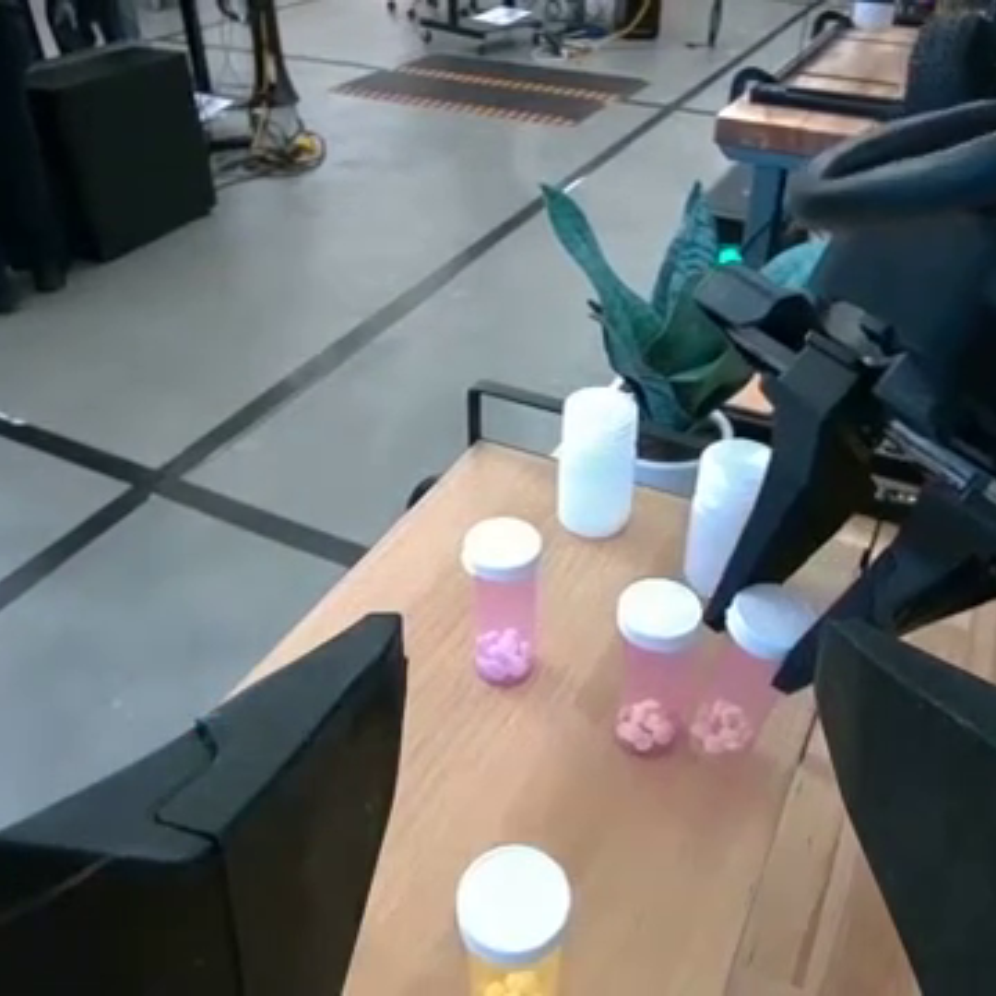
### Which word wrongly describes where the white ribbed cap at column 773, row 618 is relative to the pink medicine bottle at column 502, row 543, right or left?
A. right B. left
B. left

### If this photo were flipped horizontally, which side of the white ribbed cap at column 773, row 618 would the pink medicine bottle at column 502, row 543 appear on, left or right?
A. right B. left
A. right

